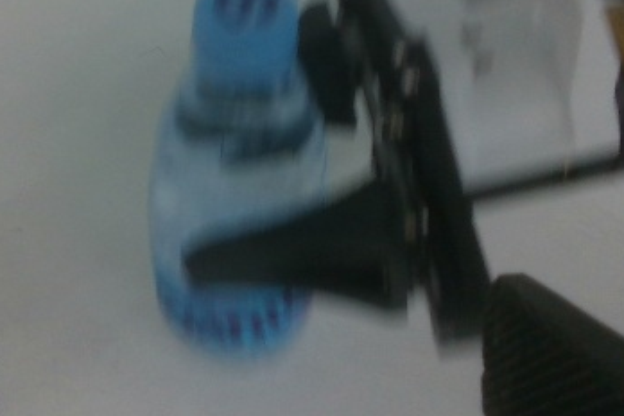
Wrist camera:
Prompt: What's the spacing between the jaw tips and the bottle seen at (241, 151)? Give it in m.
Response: 0.158

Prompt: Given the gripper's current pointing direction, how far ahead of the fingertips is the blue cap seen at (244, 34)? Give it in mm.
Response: 154

